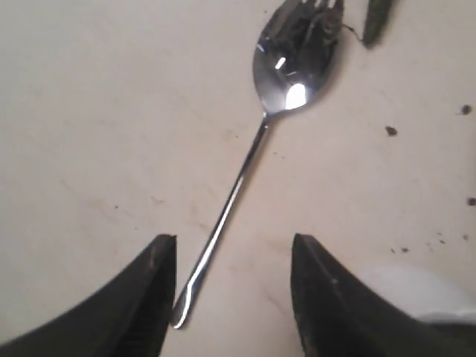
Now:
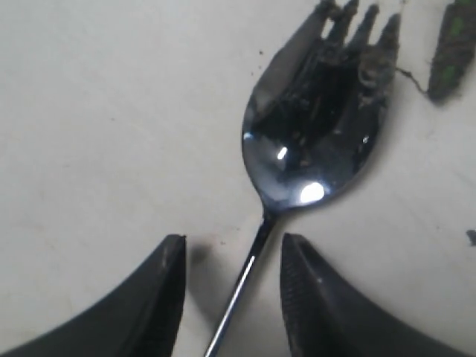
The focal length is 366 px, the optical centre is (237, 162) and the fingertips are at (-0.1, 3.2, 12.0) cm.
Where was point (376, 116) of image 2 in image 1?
[333, 48]
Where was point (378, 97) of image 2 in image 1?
[333, 40]
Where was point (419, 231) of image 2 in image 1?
[358, 127]
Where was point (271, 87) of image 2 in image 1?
[273, 28]
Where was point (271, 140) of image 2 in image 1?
[273, 55]
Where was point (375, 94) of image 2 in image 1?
[331, 37]
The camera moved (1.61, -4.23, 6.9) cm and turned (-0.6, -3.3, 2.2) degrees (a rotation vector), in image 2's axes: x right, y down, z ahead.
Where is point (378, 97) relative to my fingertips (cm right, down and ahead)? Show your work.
Same point in image 1: (333, 40)
Lens distortion: small
With the camera's turn undone = (333, 40) rotated by (0.6, 3.3, -2.2) degrees = (351, 30)
Parallax in y = 30 - 97 = -67 px
Pixels from centre = 30 - 162 = -132 px
Depth = (focal length * move down - pixels from centre * move ahead) / parallax = (366 * (-4.23) - (-132) * 6.9) / (-67) = (-1548.18 - (-910.8)) / (-67) = -637.38 / (-67) = 9.5 cm
Right of the camera = (x - centre x) * depth / focal length = (378 - 237) * 9.5 / 366 = 3.7 cm
Down from the camera = (y - centre y) * depth / focal length = (97 - 162) * 9.5 / 366 = -1.7 cm
Offset = (right, down, depth) - fingertips = (3.7, -1.7, 9.5) - (-0.1, 3.2, 12.0) = (3.8, -4.9, -2.5) cm
Between the fingers? no
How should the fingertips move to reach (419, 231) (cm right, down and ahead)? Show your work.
Same point in image 1: (358, 127)
Lens distortion: small
With the camera's turn undone = (358, 127) rotated by (0.6, 3.3, -2.2) degrees = (380, 117)
Parallax in y = 117 - 231 = -114 px
Pixels from centre = 117 - 162 = -45 px
Depth = (focal length * move down - pixels from centre * move ahead) / parallax = (366 * (-4.23) - (-45) * 6.9) / (-114) = (-1548.18 - (-310.5)) / (-114) = -1237.68 / (-114) = 10.9 cm
Right of the camera = (x - centre x) * depth / focal length = (419 - 237) * 10.9 / 366 = 5.4 cm
Down from the camera = (y - centre y) * depth / focal length = (231 - 162) * 10.9 / 366 = 2.1 cm
Offset = (right, down, depth) - fingertips = (5.4, 2.1, 10.9) - (-0.1, 3.2, 12.0) = (5.5, -1.1, -1.1) cm
Between the fingers? no
